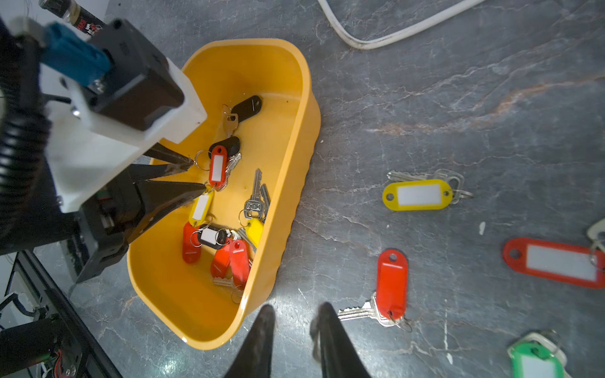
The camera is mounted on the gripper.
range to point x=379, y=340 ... 17 cm
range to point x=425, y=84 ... 18 cm
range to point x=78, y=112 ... 9 cm
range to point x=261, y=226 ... 22 cm
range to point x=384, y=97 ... 19 cm
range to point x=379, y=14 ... 21 cm
